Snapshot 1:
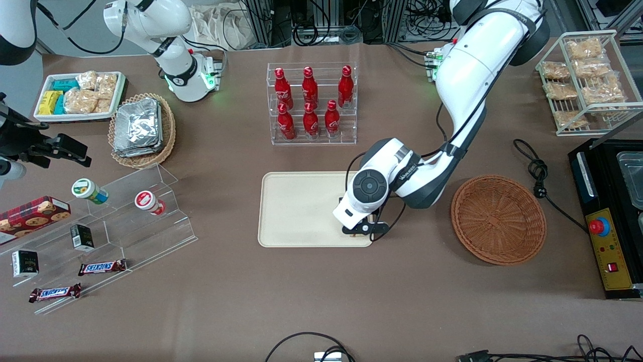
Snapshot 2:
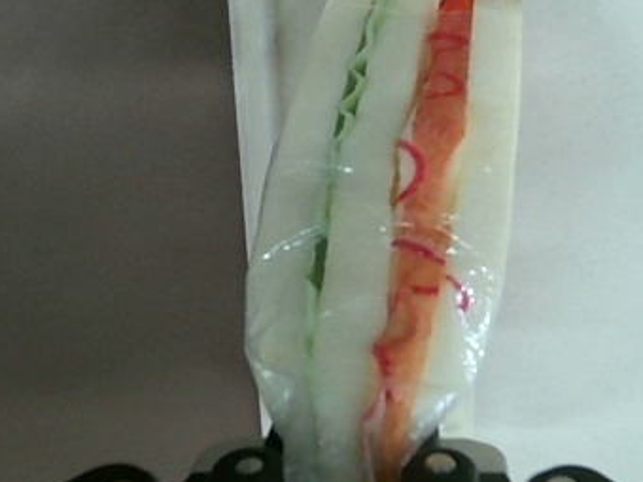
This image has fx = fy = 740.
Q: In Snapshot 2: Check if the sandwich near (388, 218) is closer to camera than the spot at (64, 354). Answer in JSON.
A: {"value": true}
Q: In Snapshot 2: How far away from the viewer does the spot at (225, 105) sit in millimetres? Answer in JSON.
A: {"value_mm": 225}
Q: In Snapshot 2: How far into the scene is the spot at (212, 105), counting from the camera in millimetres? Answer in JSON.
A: {"value_mm": 226}
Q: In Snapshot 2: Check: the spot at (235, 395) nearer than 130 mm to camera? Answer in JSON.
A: {"value": false}
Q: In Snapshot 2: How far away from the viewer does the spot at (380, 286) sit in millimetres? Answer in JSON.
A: {"value_mm": 132}
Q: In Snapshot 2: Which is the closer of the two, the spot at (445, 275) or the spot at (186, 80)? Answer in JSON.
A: {"value": "spot at (445, 275)"}
